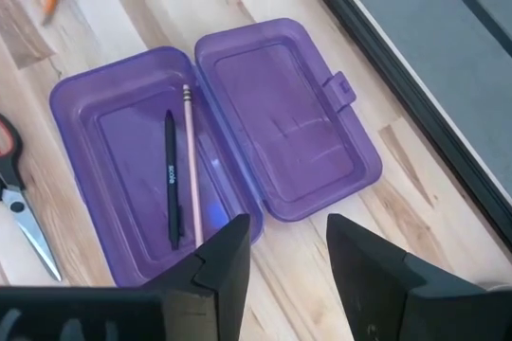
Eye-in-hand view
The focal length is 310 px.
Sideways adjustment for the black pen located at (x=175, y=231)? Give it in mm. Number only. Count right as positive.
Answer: -91
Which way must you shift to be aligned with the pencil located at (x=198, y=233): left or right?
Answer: left
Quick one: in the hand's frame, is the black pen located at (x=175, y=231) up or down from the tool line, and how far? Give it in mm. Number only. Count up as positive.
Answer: -100
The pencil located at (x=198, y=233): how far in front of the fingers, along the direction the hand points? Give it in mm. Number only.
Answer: 162
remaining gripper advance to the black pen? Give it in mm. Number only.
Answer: 160
